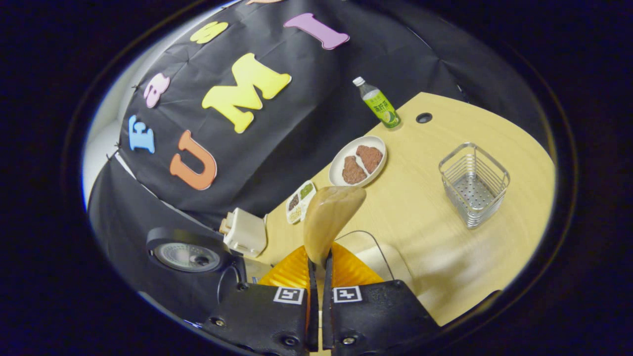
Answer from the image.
Seen from the camera, the table at x=425, y=218 lies at a depth of 0.24 metres.
Seen from the camera, the wooden spoon at x=330, y=218 lies at a depth of 0.09 metres.
Seen from the camera, the spot at pixel x=314, y=124 lies at a depth of 0.63 metres.
Seen from the camera, the spot at pixel x=452, y=200 lies at a depth of 0.20 metres.
Seen from the camera, the spot at pixel x=370, y=232 lies at a depth of 0.32 metres.
